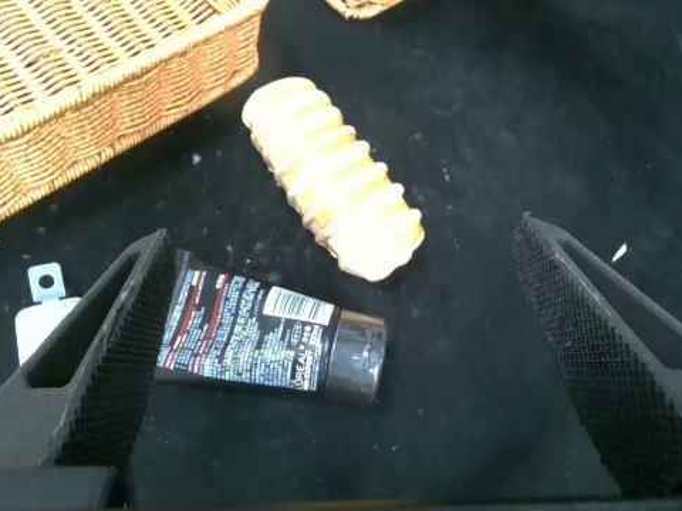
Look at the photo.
When you look at this picture and think about how far things are from the camera, which would you say is nearer, pixel (245, 190) or the black tube at pixel (266, 348)?
=> The black tube at pixel (266, 348)
When you look at this picture and think about how far things are from the camera, which would you say is nearer, the ridged bread roll at pixel (334, 178) or pixel (223, 371)?
=> Pixel (223, 371)
When you look at this picture and think about how far things are from the camera, which would you say is nearer, pixel (88, 416) or pixel (95, 91)?
=> Pixel (88, 416)
When you look at this picture and think about how far things are from the camera, which would you say is nearer, pixel (267, 484) or pixel (499, 168)?
=> Pixel (267, 484)
For this image, determine the depth of pixel (198, 168).
=> Approximately 0.294 m
